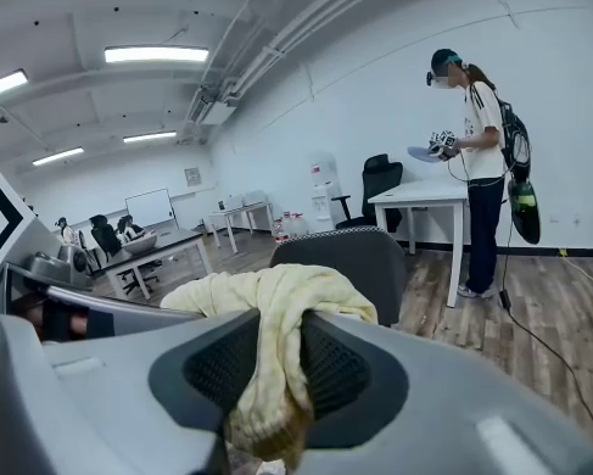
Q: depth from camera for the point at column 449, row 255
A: 154.0 cm
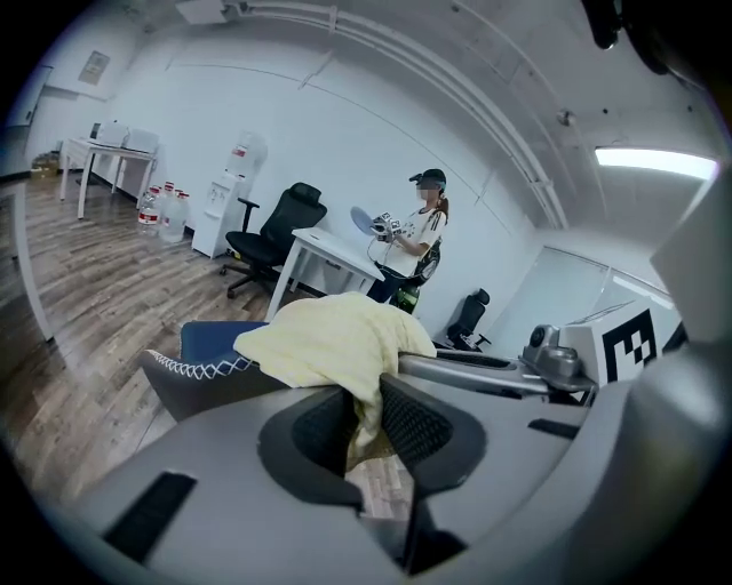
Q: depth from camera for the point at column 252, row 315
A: 114.7 cm
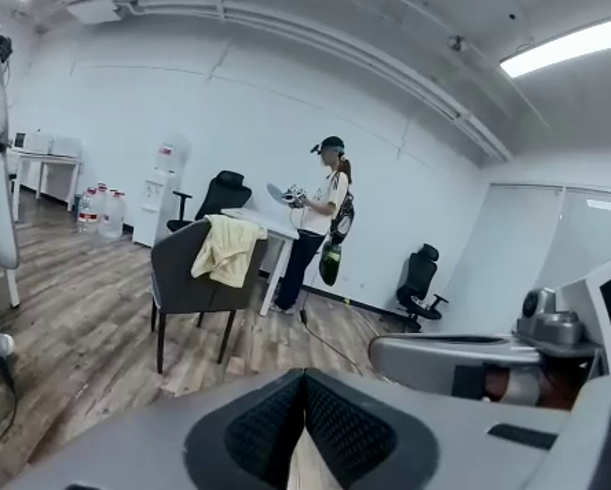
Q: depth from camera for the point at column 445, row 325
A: 221.1 cm
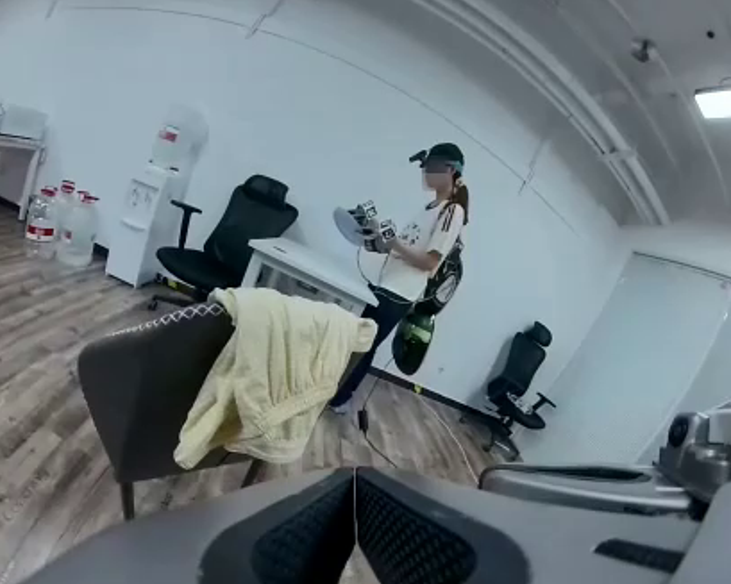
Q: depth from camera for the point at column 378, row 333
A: 135.4 cm
